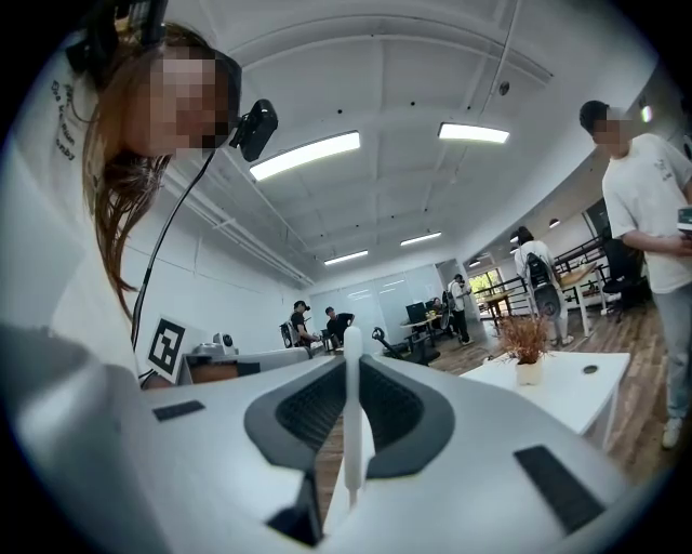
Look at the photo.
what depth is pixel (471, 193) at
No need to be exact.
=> 354 centimetres.
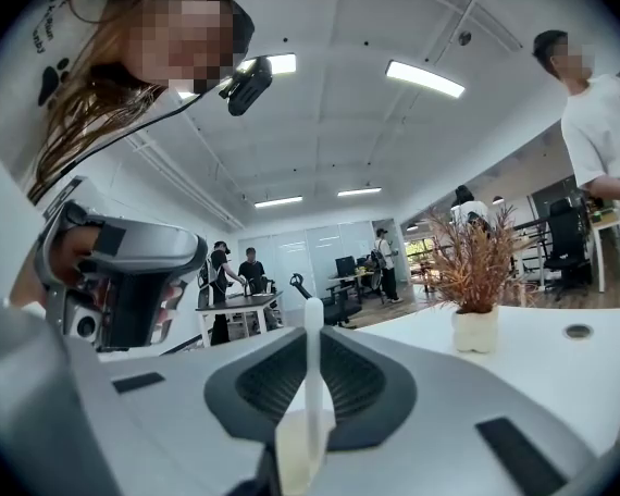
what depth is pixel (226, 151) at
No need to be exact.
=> 303 centimetres.
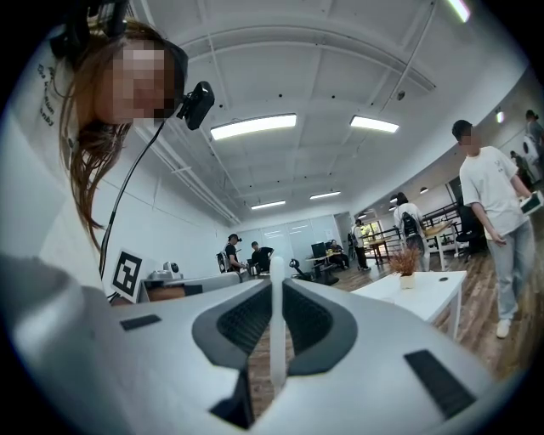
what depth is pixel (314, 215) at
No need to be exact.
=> 541 centimetres.
